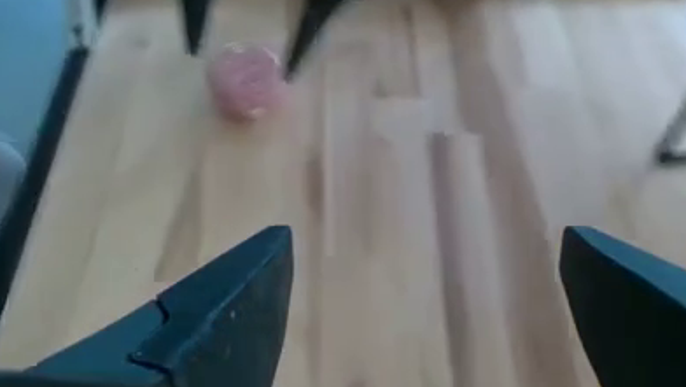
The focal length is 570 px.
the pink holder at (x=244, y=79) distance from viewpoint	0.478 m.
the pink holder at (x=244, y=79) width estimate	0.063 m.
